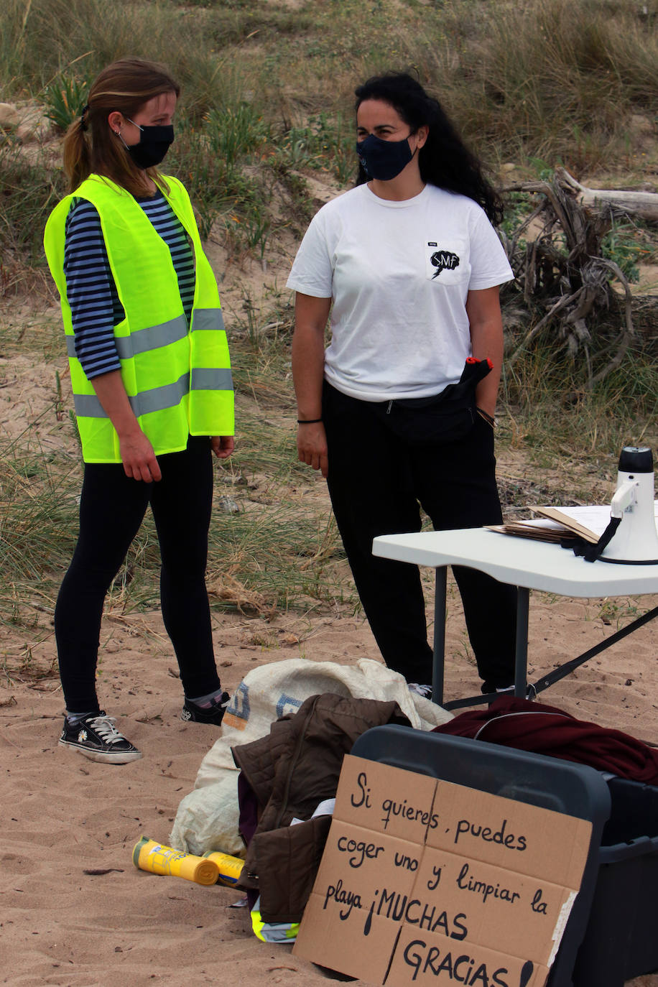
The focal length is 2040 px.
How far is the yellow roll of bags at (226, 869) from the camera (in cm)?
469.9
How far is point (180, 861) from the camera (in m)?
4.78
